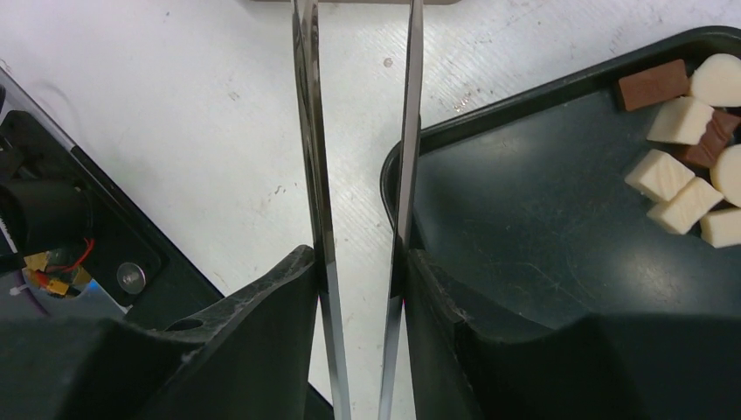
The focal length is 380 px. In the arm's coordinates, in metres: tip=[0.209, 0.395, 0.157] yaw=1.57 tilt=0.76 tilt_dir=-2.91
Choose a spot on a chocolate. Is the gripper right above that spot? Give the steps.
Chocolate: at (652, 87)
Where the gripper would land: (404, 208)
Gap right in the picture ≈ 0.155 m
Gap up in the picture ≈ 0.082 m
Picture right, in the arm's axes = (cos(yaw), sin(yaw)) = (cos(1.57), sin(1.57)) = (0.001, 1.000)
Picture up, in the arm's axes = (-sin(yaw), cos(yaw)) = (-1.000, 0.001)
Move = gap right · picture right + gap up · picture up = 0.155 · (0.001, 1.000) + 0.082 · (-1.000, 0.001) = (-0.082, 0.155) m
Target = tip + move = (0.209, 0.395) + (-0.082, 0.155) = (0.127, 0.550) m
Distance to move = √((-0.082)² + 0.155²) = 0.175 m
Lined up (within 0.02 m)? 0.175 ≥ 0.02, so no
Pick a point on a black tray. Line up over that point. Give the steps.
Black tray: at (533, 227)
Where the gripper would land: (404, 208)
Gap right in the picture ≈ 0.094 m
Gap up in the picture ≈ -0.011 m
Picture right, in the arm's axes = (cos(yaw), sin(yaw)) = (cos(1.57), sin(1.57)) = (0.001, 1.000)
Picture up, in the arm's axes = (-sin(yaw), cos(yaw)) = (-1.000, 0.001)
Move = gap right · picture right + gap up · picture up = 0.094 · (0.001, 1.000) + (-0.011) · (-1.000, 0.001) = (0.011, 0.094) m
Target = tip + move = (0.209, 0.395) + (0.011, 0.094) = (0.220, 0.489) m
Distance to move = √(0.011² + 0.094²) = 0.095 m
Lined up already (within 0.02 m)? 0.095 ≥ 0.02, so no
